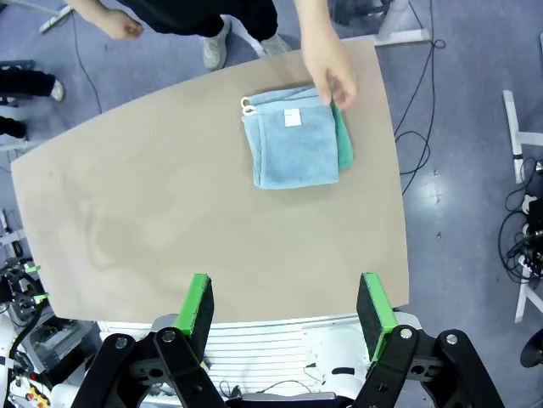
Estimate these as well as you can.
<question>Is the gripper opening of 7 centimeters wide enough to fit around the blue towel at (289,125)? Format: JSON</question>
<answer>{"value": false}</answer>
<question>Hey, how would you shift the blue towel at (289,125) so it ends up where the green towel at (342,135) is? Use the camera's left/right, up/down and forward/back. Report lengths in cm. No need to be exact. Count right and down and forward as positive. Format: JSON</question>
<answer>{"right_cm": 10, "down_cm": 2, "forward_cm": -2}</answer>
